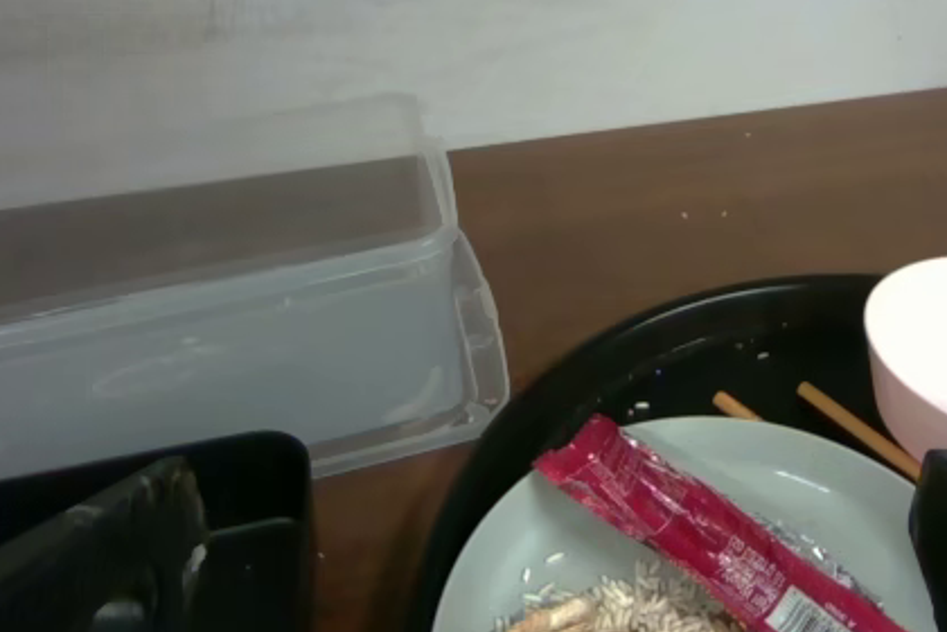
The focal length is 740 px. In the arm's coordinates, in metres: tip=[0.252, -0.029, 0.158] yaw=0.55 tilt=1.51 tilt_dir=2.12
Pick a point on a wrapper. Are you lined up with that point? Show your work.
Wrapper: at (720, 538)
Spot straight below the gripper: below the image
Error right in the image ~ 0.045 m
Error up in the image ~ 0.104 m
Image right, in the arm's axes = (cos(yaw), sin(yaw)) = (cos(0.55), sin(0.55)) = (0.853, 0.523)
Image up, in the arm's axes = (-sin(yaw), cos(yaw)) = (-0.523, 0.853)
Move = error right * image right + error up * image up = 0.045 * (0.853, 0.523) + 0.104 * (-0.523, 0.853) = (-0.016, 0.112) m
New position = tip + move = (0.252, -0.029) + (-0.016, 0.112) = (0.236, 0.083) m
Distance to move = sqrt((-0.016)**2 + 0.112**2) = 0.113 m
Lined up (within 0.02 m)? 0.113 >= 0.02, so no
